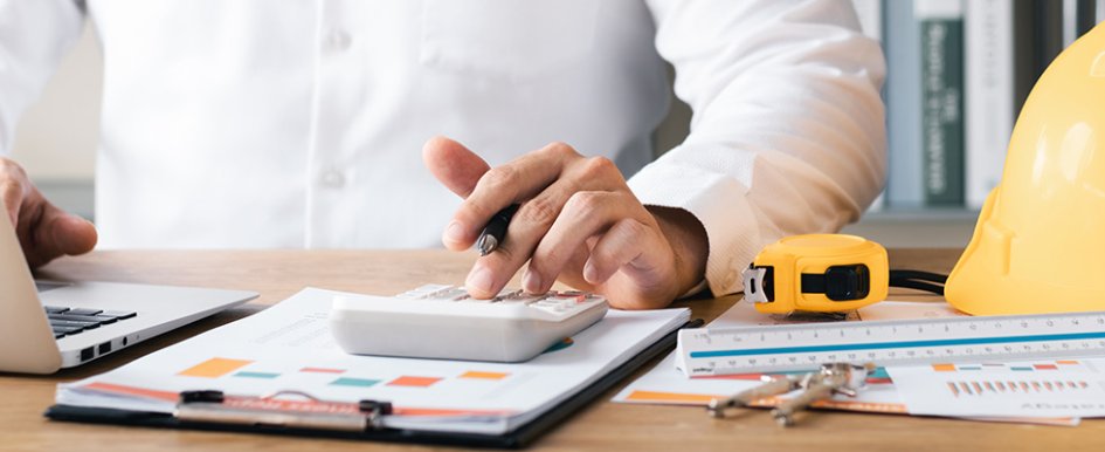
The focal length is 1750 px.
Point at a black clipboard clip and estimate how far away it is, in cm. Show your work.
Pixel: (281, 411)
Edges: (178, 406), (391, 413)
Size in pixels = √((391 − 178)² + (413 − 406)²) = 213 px
Physical size ≈ 9.9 cm
Distance = focal length × physical size ÷ size in pixels = 1750 × 9.9 ÷ 213 = 81.3 cm
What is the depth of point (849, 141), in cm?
133.3
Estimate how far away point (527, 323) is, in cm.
88.8
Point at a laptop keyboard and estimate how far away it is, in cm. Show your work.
Pixel: (82, 319)
Edges: (50, 321), (137, 315)
Size in pixels = √((137 − 50)² + (321 − 315)²) = 87 px
Physical size ≈ 5.0 cm
Distance = focal length × physical size ÷ size in pixels = 1750 × 5.0 ÷ 87 = 100.6 cm
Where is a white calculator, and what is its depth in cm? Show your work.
Pixel: (461, 322)
Edges: (330, 327), (603, 315)
Size in pixels = √((603 − 330)² + (327 − 315)²) = 273 px
Physical size ≈ 14.1 cm
Distance = focal length × physical size ÷ size in pixels = 1750 × 14.1 ÷ 273 = 90.4 cm
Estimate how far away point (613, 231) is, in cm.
103.8
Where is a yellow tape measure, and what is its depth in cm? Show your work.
Pixel: (817, 274)
Edges: (745, 281), (889, 267)
Size in pixels = √((889 − 745)² + (281 − 267)²) = 145 px
Physical size ≈ 8.4 cm
Distance = focal length × physical size ÷ size in pixels = 1750 × 8.4 ÷ 145 = 101.4 cm
